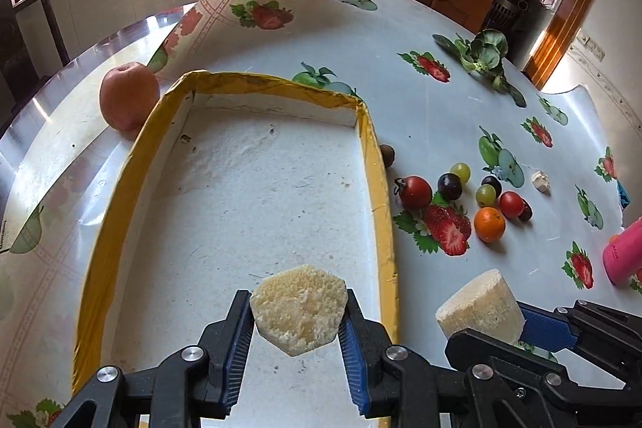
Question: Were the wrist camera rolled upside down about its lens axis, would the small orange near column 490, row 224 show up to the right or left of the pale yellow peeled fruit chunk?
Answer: left

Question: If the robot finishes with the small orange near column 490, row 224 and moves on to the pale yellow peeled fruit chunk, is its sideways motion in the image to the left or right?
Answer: left

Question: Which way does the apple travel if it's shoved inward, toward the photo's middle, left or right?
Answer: right

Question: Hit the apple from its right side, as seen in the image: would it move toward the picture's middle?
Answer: no

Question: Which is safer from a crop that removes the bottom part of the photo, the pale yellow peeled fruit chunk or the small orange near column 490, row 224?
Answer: the small orange

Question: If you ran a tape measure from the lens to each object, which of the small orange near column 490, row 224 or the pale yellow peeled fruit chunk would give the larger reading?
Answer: the small orange

